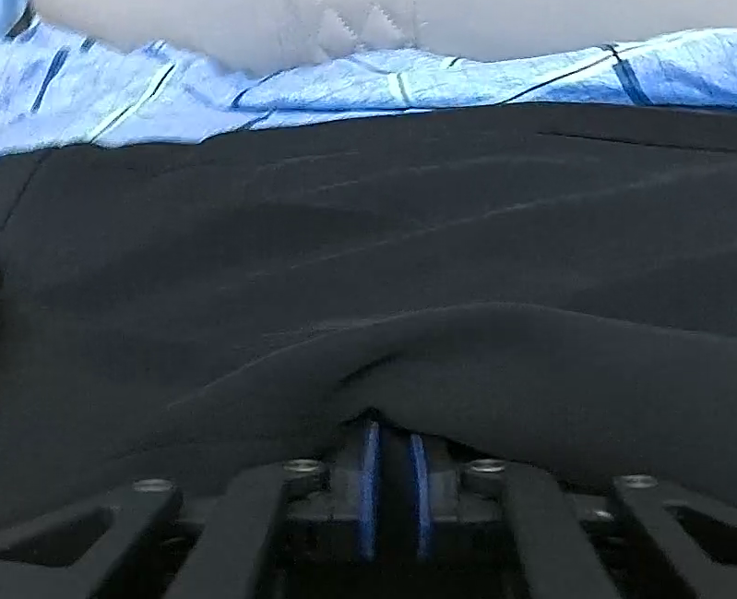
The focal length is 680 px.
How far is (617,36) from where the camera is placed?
338 mm

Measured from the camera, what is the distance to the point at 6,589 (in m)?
0.059

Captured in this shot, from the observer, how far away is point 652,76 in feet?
0.934

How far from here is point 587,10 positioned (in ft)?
1.109

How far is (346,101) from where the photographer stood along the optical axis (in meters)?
0.333

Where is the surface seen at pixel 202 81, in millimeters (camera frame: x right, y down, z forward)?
(-103, -132, 399)

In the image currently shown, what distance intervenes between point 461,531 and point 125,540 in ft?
0.145

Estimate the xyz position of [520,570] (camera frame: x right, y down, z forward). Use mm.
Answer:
(16, 29, 67)

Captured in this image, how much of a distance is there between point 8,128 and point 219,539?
40.6 centimetres

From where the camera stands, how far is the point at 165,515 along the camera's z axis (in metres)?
0.080

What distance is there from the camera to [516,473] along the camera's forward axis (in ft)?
0.310

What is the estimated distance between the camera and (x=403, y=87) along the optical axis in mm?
325

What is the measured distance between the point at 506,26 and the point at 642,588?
0.346m

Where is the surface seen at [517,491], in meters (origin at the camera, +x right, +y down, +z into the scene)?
(0.019, 0.025, 0.087)

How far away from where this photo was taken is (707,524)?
0.248 ft
